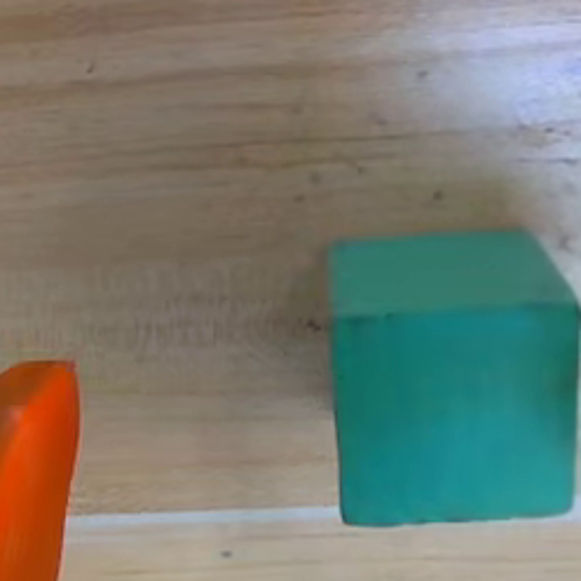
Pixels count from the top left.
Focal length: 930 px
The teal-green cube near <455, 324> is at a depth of 14 centimetres.
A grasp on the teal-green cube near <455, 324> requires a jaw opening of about 4 centimetres.
